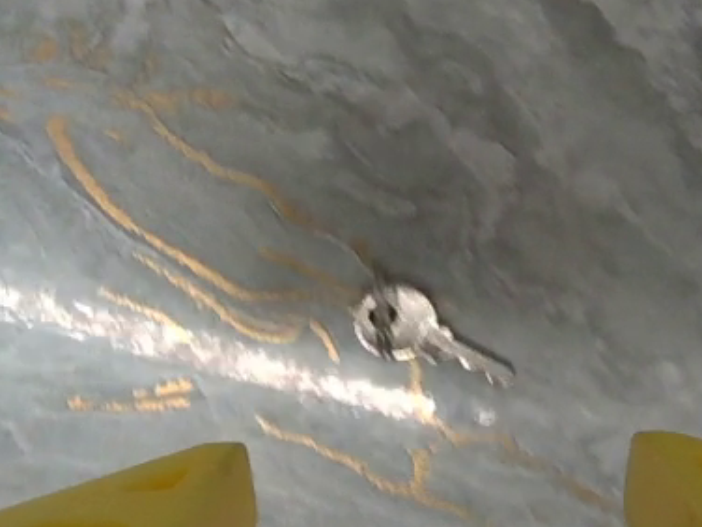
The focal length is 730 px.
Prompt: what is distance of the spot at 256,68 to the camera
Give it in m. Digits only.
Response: 0.115

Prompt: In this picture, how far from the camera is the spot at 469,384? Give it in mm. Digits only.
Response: 130

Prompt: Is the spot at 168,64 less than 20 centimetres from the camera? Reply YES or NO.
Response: YES

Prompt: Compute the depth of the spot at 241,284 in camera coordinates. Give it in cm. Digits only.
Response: 12.7

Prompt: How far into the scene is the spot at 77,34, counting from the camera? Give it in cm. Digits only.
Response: 11.5

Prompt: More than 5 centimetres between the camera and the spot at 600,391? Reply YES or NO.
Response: YES

